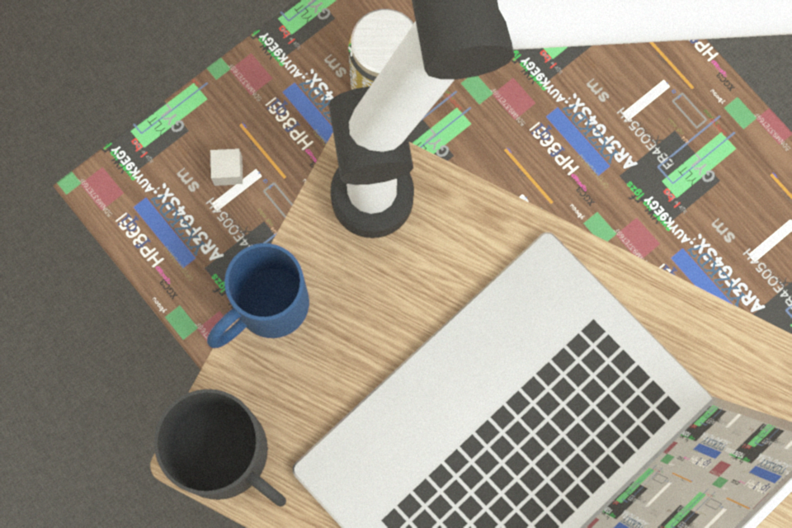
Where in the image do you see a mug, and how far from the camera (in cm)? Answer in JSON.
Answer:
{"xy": [213, 446], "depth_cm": 127.8}

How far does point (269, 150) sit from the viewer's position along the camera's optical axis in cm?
134.0

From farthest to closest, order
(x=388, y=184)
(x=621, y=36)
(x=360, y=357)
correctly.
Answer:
(x=360, y=357) > (x=388, y=184) > (x=621, y=36)

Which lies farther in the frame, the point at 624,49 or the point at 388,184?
the point at 624,49

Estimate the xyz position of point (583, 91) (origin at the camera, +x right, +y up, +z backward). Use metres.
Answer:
(0.178, 0.164, -1.355)

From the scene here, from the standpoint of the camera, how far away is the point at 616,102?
1.353m

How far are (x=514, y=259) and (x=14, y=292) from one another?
1.035m

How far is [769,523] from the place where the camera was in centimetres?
127.2

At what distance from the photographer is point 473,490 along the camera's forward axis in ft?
4.148

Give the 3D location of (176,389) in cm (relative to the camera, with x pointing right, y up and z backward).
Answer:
(-31.7, -18.2, -207.2)

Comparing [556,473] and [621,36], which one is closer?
[621,36]

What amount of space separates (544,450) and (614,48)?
1.279 ft

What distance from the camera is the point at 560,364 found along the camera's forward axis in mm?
1287

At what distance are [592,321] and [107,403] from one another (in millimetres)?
985

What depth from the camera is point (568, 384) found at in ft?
4.211

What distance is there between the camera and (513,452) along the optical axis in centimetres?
127.1

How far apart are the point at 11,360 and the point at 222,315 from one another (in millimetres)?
873

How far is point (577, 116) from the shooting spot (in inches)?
53.15
